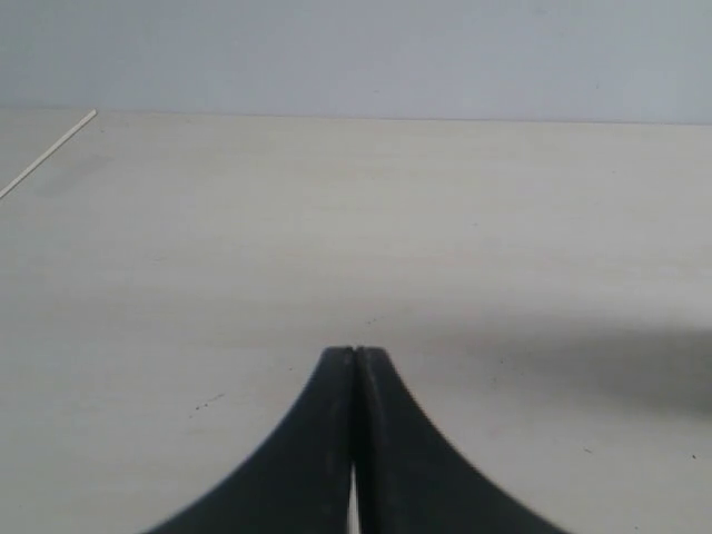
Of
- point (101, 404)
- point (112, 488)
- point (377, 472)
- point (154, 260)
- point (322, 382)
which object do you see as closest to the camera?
point (377, 472)

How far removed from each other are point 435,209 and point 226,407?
0.858 feet

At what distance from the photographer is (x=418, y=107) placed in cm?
65.3

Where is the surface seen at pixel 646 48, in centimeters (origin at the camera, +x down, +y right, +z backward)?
(-20.8, 31.5, -59.4)

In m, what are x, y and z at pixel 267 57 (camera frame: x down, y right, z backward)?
(-0.212, -0.099, -0.630)

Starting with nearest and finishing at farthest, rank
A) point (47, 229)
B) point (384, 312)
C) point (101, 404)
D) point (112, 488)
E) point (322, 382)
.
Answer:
point (322, 382)
point (112, 488)
point (101, 404)
point (384, 312)
point (47, 229)

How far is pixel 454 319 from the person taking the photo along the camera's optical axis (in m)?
0.380

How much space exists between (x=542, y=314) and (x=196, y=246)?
0.902 ft

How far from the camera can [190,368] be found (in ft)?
1.138

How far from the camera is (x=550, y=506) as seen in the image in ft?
0.894

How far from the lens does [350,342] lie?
363mm

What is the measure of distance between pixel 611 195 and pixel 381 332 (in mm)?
283

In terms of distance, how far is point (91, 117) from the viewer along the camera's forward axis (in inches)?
26.45

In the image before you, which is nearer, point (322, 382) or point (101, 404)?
point (322, 382)

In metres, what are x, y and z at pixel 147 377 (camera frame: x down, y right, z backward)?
(0.084, -0.128, -0.341)

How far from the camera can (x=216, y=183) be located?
53.9 cm

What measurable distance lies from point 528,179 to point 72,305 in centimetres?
41.4

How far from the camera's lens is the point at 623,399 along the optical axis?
32.5cm

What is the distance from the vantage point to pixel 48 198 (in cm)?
51.8

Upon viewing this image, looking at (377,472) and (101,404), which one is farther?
(101,404)

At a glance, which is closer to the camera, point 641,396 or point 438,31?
point 641,396

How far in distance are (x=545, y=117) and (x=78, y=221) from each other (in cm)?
51.2

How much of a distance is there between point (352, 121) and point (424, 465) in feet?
2.002
